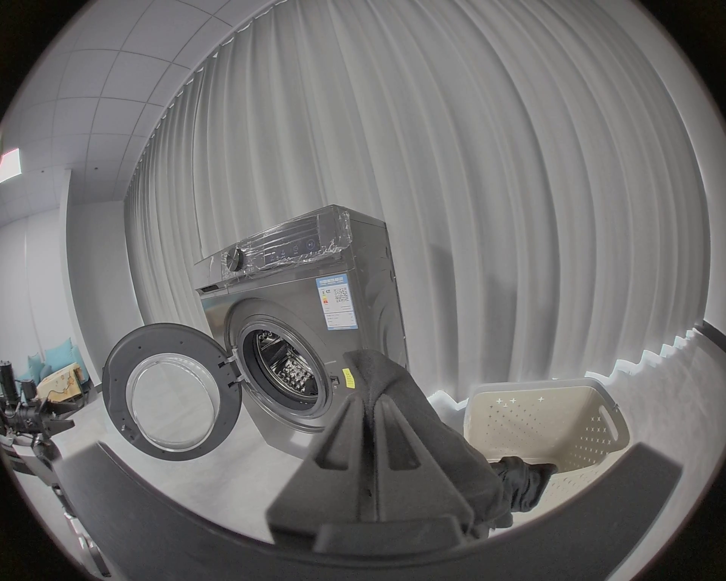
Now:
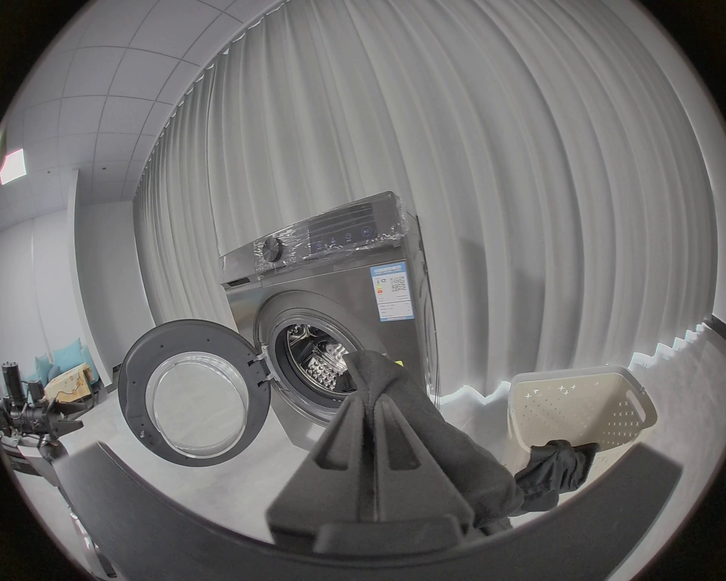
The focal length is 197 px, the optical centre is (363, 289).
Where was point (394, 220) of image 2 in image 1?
[336, 233]
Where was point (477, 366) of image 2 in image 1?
[449, 372]
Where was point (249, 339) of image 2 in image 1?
[221, 342]
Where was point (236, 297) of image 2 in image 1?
[209, 303]
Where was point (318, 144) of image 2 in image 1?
[294, 150]
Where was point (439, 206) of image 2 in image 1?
[408, 212]
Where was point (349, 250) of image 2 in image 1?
[297, 262]
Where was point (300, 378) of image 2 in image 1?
[269, 380]
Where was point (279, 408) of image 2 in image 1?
[251, 408]
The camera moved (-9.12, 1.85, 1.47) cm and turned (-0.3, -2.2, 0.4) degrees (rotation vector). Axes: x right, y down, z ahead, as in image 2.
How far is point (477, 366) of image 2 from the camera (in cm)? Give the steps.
Same point in image 1: (449, 372)
Lens distortion: too large to triangulate
Estimated depth ≈ 76.8 cm
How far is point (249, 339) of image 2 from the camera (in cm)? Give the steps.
Same point in image 1: (221, 342)
Lens distortion: too large to triangulate
Estimated depth ≈ 58.5 cm
